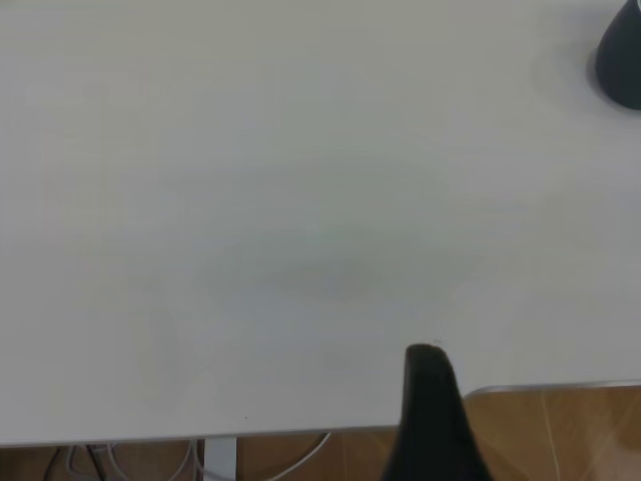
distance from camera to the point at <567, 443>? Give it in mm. Looks like 1239 mm.
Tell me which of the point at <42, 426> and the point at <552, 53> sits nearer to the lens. The point at <42, 426> is nearer.
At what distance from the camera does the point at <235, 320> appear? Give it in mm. About 477 mm.
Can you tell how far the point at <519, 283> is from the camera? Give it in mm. It's about 489 mm away.
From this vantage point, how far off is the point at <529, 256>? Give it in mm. I'd estimate 498 mm.
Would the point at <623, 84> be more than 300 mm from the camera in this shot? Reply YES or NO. YES
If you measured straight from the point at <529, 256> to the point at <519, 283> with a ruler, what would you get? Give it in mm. 26 mm
